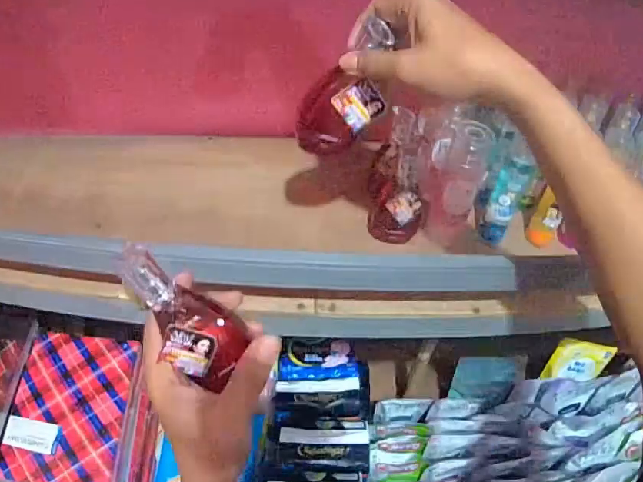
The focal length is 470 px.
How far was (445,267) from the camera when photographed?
1.340 ft

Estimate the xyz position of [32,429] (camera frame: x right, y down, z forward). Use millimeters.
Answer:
(-385, 270, 517)

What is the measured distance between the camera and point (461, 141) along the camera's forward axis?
1.502 ft

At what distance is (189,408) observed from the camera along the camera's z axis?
0.29 meters

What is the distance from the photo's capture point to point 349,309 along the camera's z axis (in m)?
0.46

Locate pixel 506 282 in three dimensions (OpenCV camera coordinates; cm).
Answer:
(17.1, 4.1, 41.4)

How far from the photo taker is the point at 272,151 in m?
0.61

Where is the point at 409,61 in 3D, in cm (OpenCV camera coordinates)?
(5.9, -11.7, 29.1)

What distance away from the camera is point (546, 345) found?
764mm

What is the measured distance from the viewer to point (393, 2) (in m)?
0.31

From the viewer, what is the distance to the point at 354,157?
628mm

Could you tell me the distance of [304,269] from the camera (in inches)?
15.92
